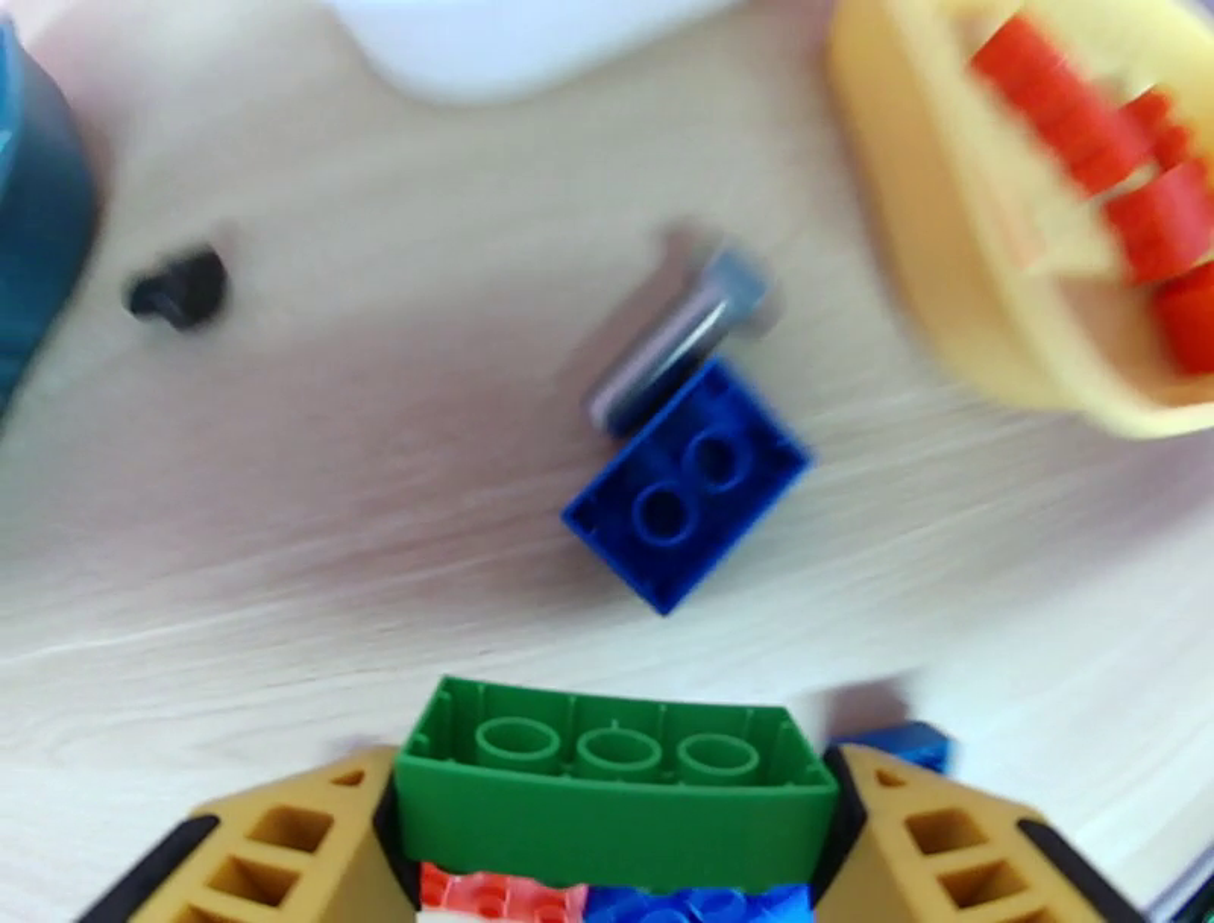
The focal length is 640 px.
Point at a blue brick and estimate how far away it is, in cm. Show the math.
Pixel: (713, 459)
Edge pixels: (612, 567), (765, 408)
Size in pixels = √((765 − 612)² + (567 − 408)²) = 221 px
True size ≈ 4.7 cm
Depth = focal length × true size ÷ size in pixels = 640 × 4.7 ÷ 221 = 13.6 cm
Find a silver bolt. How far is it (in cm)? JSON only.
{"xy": [727, 296], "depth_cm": 13.5}
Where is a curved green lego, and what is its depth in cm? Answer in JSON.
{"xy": [550, 787], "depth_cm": 7.4}
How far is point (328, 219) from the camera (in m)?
0.151
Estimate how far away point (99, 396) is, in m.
0.147
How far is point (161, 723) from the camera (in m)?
0.149
